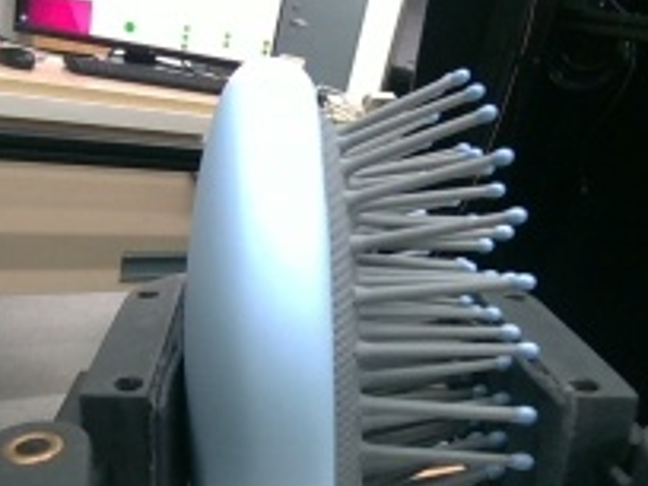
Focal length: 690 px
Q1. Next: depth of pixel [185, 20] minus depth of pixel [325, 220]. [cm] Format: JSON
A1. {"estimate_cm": 153}

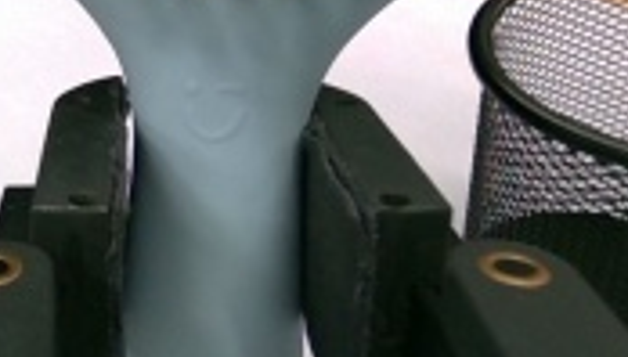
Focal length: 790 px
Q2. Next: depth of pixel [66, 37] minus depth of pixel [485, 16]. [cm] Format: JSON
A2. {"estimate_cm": 19}

